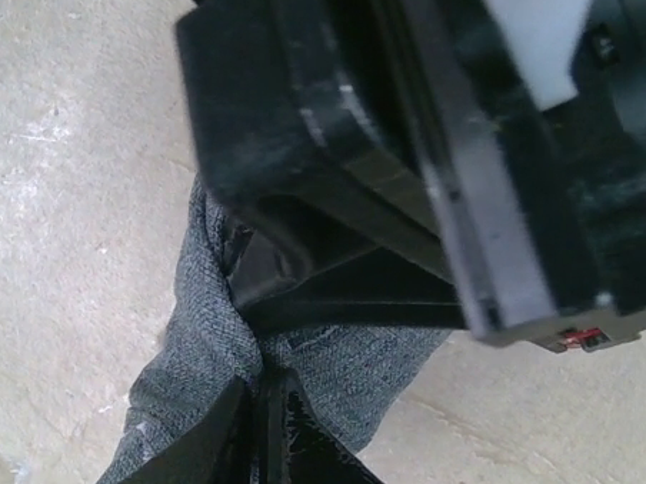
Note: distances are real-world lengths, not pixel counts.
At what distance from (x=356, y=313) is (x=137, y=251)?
7.4 centimetres

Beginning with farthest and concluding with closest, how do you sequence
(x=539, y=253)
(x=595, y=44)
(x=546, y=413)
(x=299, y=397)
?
1. (x=546, y=413)
2. (x=299, y=397)
3. (x=595, y=44)
4. (x=539, y=253)

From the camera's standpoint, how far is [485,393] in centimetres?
19.1

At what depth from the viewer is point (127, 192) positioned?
0.564 ft

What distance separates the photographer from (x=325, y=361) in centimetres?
15.4

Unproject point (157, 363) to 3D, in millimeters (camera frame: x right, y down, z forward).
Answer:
(-42, 31, 155)

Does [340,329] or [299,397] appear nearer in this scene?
[299,397]

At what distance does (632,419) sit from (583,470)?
0.90 inches

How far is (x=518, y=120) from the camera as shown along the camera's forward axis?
5.0 cm

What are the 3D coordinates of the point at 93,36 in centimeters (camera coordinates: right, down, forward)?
(-6.1, -5.4, 16.3)

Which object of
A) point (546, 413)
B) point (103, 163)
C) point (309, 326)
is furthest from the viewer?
point (546, 413)

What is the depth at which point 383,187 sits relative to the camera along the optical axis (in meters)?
0.059

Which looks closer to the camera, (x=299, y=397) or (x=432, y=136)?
(x=432, y=136)

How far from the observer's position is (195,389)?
0.144 metres

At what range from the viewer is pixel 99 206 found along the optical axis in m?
0.172

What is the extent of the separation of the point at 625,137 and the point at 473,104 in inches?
0.51

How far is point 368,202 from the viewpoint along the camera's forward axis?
6.1 cm

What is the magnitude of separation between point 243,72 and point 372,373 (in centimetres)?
11.6

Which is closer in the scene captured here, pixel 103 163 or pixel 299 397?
pixel 299 397

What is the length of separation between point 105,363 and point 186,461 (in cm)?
10.4

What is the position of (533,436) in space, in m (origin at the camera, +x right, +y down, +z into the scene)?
(0.068, 0.063, 0.196)

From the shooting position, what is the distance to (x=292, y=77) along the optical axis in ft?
0.172

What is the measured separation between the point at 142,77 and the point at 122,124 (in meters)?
0.014
